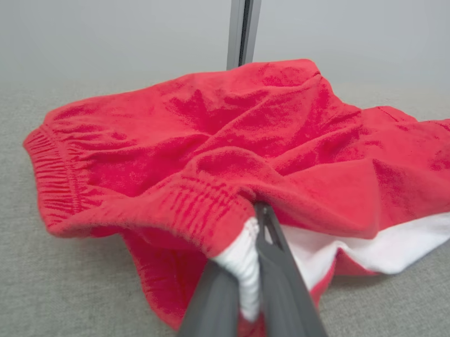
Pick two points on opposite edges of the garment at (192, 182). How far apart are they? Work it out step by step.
Physical size ≈ 26.0 cm
Edge pixels: (30, 133), (423, 254)
Size in pixels = sqrt((423 - 30)^2 + (254 - 133)^2) = 411 px
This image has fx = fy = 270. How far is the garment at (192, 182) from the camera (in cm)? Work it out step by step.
Depth = focal length * physical size / size in pixels = 270 * 26.0 / 411 = 17.1 cm
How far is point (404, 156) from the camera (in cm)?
20.6
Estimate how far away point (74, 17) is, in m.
0.499
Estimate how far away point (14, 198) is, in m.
0.159
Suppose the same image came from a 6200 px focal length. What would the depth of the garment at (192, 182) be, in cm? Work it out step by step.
Depth = focal length * physical size / size in pixels = 6200 * 26.0 / 411 = 392.2 cm
